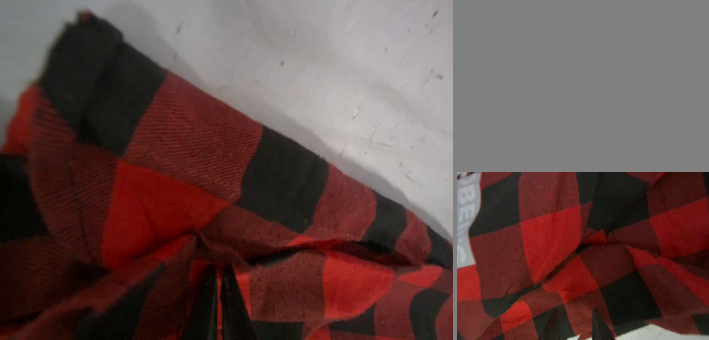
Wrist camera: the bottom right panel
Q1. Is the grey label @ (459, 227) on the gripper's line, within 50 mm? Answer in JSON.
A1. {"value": false}

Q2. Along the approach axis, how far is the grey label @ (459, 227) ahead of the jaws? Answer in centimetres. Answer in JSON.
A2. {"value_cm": 3.2}

